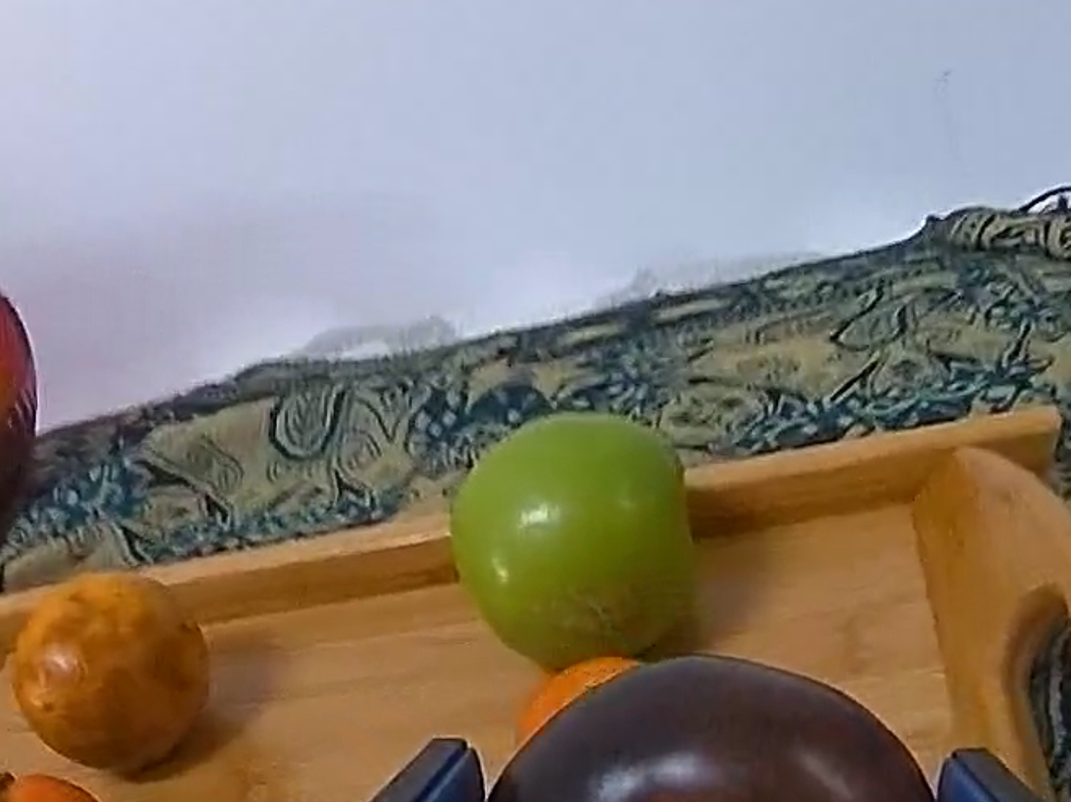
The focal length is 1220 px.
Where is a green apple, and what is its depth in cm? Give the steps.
Position in the image: (577, 560)
Edge pixels: (454, 560), (688, 518)
Apparent span = √((688 − 454)² + (560 − 518)²) = 238 px
Physical span ≈ 5.5 cm
Distance from the camera = focal length × physical span ÷ apparent span = 1220 × 5.5 ÷ 238 = 28.2 cm
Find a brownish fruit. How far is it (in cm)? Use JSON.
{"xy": [106, 656], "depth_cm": 27.0}
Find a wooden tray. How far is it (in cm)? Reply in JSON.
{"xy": [902, 568], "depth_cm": 29.7}
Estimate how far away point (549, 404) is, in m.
0.461
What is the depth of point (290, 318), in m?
0.667
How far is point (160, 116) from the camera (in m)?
0.612
